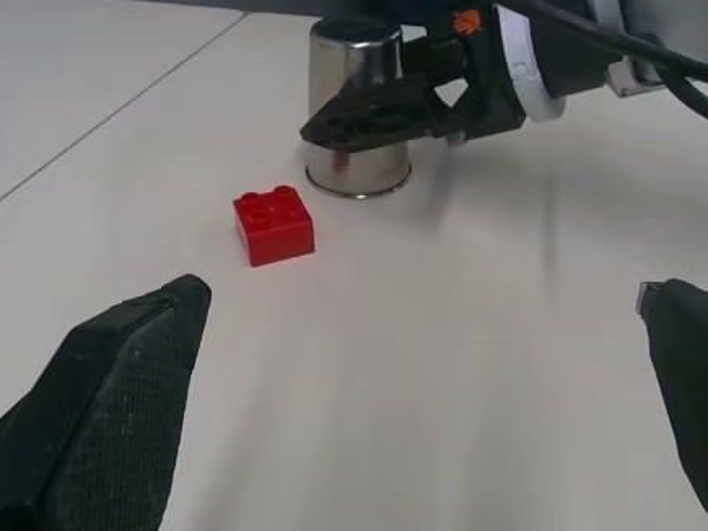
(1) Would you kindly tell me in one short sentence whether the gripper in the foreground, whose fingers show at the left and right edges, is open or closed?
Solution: The gripper is open.
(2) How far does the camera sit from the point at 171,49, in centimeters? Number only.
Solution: 51
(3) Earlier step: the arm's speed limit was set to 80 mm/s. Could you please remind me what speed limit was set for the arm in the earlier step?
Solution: The arm's speed limit was set to 80 mm/s.
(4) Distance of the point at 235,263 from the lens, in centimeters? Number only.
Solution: 30
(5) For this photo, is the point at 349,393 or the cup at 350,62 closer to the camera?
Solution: point at 349,393
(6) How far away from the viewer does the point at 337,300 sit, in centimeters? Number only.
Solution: 28
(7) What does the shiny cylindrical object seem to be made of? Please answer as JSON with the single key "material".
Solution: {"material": "metal"}
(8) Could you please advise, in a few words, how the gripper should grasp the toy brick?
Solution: Gently, by two opposite sides.
